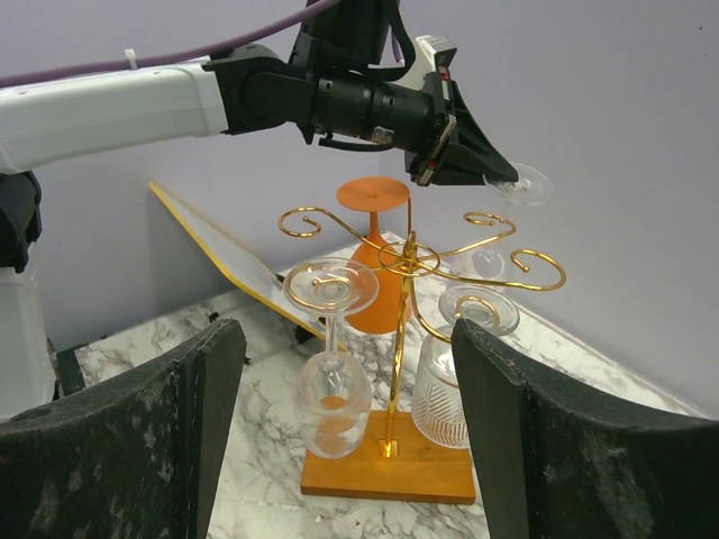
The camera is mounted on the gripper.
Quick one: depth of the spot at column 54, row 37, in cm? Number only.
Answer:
57.1
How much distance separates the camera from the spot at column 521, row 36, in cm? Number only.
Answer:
66.4
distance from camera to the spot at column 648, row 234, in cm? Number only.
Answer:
63.1
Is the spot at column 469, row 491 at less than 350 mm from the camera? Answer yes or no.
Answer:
no
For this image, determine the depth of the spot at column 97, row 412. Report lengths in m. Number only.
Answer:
0.073
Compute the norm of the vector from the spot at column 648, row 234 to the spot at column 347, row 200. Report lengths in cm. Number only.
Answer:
46.7
